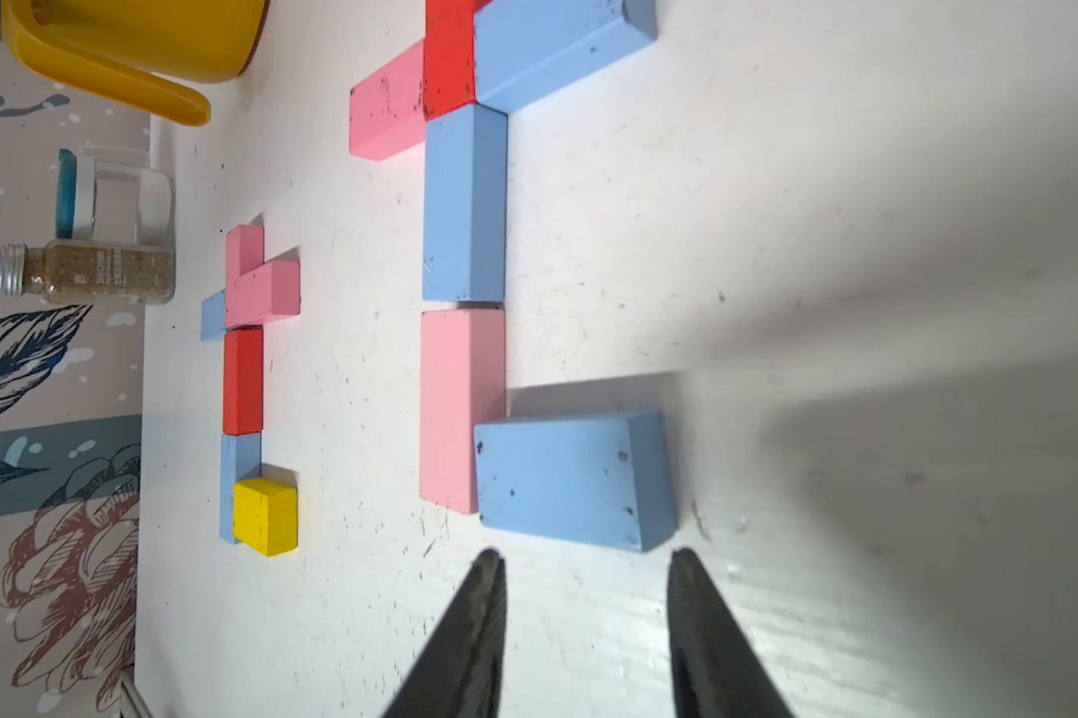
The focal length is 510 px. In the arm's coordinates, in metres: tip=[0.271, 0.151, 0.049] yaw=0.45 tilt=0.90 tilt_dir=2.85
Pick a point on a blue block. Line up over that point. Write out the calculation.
Blue block: at (570, 478)
Where the gripper would land: (696, 524)
Error right in the image ≈ -0.027 m
Error up in the image ≈ 0.008 m
Image right, in the arm's axes = (cos(yaw), sin(yaw)) = (cos(0.45), sin(0.45)) = (0.900, 0.435)
Image up, in the arm's axes = (-sin(yaw), cos(yaw)) = (-0.435, 0.900)
Move = error right · image right + error up · image up = -0.027 · (0.900, 0.435) + 0.008 · (-0.435, 0.900) = (-0.028, -0.005) m
Target = tip + move = (0.271, 0.151) + (-0.028, -0.005) = (0.243, 0.146) m
Distance to move = √((-0.028)² + (-0.005)²) = 0.028 m
Lined up to begin with (within 0.02 m)? 0.028 ≥ 0.02, so no
